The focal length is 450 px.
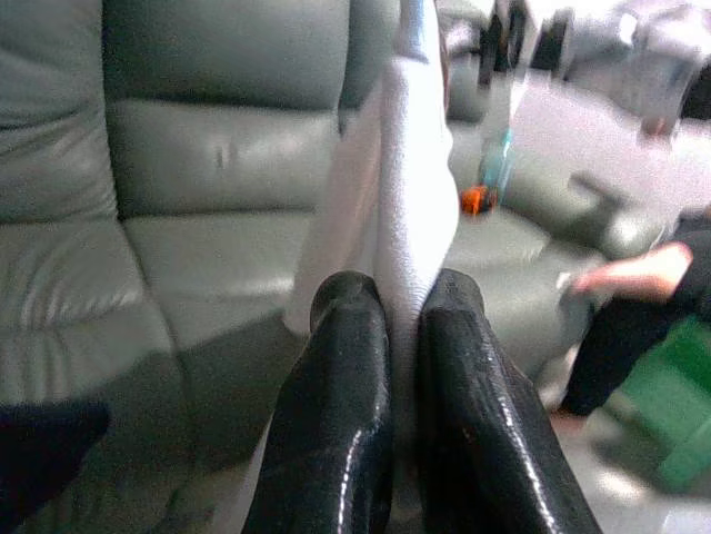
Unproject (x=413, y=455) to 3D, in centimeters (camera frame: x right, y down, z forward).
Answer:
(0.8, 3.0, 7.0)

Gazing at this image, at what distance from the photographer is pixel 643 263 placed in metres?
1.02

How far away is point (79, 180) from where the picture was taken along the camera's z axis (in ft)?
2.71

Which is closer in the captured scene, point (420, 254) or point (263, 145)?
point (420, 254)

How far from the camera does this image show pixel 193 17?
0.86 m

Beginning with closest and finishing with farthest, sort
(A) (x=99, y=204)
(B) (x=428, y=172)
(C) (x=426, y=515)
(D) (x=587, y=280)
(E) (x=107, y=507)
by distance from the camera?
(C) (x=426, y=515), (B) (x=428, y=172), (E) (x=107, y=507), (A) (x=99, y=204), (D) (x=587, y=280)

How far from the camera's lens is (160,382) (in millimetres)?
560

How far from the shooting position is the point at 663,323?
1030 mm

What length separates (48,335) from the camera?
56.8 cm

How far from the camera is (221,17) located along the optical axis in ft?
2.88

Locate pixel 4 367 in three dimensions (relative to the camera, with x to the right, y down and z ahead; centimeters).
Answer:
(-40.4, 11.6, 50.7)

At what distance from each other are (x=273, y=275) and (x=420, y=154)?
2.480 ft

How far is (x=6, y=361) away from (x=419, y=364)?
61.7 centimetres

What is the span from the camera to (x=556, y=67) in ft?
1.43

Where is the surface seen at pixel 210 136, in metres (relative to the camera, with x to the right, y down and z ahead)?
(-0.309, -0.268, 0.928)

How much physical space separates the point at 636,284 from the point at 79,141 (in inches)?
46.57

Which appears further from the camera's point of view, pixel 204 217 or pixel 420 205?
pixel 204 217

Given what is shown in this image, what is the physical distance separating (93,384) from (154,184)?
1.573ft

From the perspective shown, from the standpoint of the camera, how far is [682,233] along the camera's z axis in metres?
1.10

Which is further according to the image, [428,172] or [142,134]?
[142,134]

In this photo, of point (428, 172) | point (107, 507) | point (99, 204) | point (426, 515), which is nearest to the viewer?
point (426, 515)

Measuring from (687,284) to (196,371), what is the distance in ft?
3.29

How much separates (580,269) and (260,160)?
2.824 ft
